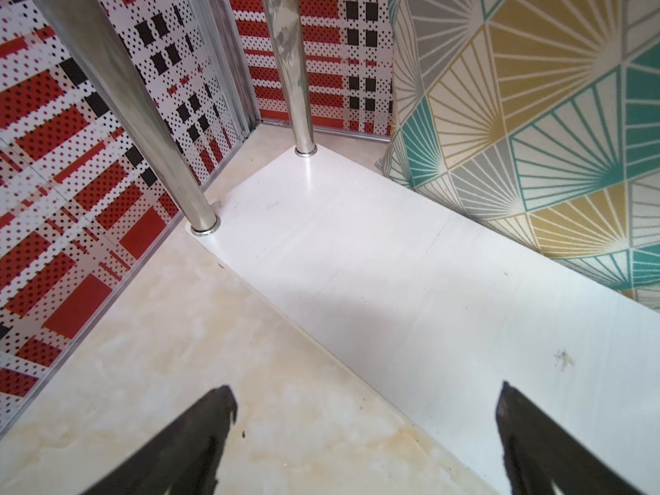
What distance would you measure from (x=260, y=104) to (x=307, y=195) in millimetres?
351

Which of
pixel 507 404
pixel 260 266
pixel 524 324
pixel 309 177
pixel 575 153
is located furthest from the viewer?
pixel 309 177

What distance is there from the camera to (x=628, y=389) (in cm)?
18.9

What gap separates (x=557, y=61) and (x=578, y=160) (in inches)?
2.58

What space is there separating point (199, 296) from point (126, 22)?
325 mm

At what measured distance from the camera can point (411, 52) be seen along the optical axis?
0.778 ft

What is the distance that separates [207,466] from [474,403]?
185mm

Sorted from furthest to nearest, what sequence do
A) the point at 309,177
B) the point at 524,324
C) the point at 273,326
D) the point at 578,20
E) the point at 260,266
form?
1. the point at 309,177
2. the point at 273,326
3. the point at 260,266
4. the point at 524,324
5. the point at 578,20

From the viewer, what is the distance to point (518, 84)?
6.90 inches

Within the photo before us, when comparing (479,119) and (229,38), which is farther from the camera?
(229,38)

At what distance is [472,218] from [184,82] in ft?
1.533

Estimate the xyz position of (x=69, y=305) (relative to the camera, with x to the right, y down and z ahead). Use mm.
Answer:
(-312, 65, 373)

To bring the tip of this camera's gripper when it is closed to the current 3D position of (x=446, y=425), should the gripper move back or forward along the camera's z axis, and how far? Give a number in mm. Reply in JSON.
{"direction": "forward", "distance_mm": 95}

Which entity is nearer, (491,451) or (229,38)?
(491,451)

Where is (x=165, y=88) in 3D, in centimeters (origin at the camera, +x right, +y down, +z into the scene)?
(-23.6, -21.7, 43.1)

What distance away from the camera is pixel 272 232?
0.308 meters

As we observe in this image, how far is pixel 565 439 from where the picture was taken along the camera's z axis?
0.063m

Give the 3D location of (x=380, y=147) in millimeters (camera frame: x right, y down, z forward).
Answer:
(96, -176, 512)

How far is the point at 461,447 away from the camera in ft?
0.599

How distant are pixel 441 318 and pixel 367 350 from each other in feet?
0.233

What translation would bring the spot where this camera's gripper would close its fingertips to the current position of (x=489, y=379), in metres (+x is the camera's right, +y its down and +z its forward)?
(0.113, 0.047, 0.109)

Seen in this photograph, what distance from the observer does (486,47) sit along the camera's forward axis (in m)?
0.177

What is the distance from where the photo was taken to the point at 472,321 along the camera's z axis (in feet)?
0.759

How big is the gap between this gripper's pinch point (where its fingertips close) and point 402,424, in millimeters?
193

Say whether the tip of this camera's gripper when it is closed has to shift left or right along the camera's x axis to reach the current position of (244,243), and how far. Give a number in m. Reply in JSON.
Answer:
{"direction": "left", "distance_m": 0.098}

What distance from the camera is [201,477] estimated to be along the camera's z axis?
88 mm

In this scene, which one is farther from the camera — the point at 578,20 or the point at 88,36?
the point at 88,36
